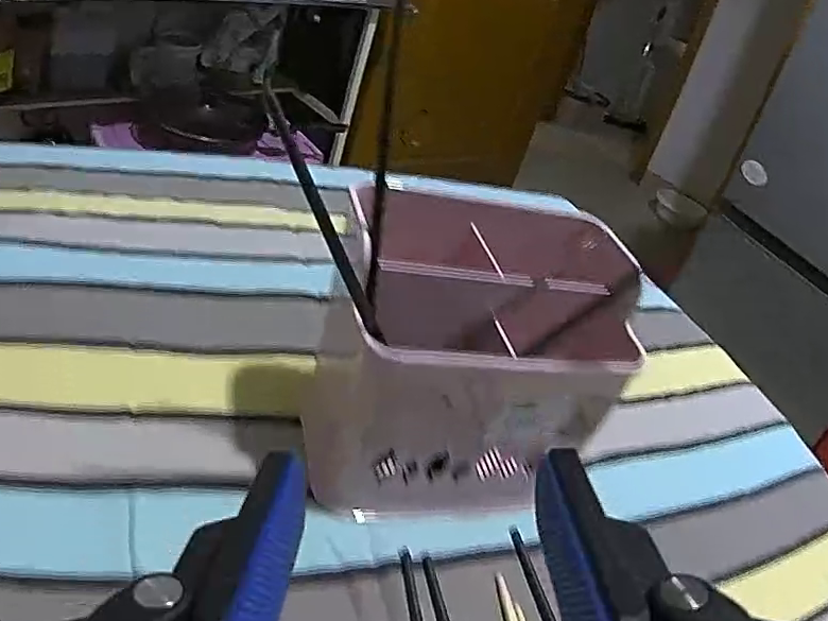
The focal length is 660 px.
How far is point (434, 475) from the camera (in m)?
0.318
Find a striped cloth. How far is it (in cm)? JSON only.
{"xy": [33, 366], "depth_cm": 32.1}
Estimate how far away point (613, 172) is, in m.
3.212
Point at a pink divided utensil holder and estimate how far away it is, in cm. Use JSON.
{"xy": [505, 357], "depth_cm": 27.9}
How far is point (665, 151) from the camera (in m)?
3.109
